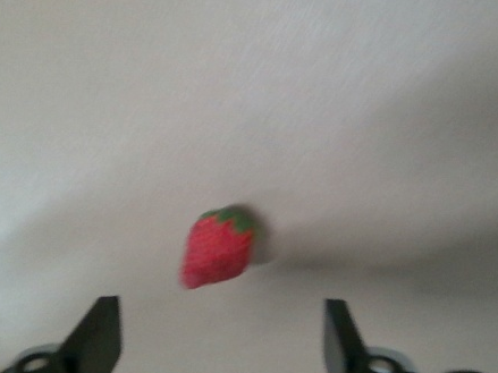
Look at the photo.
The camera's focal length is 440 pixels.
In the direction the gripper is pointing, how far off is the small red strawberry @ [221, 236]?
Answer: 3.8 centimeters
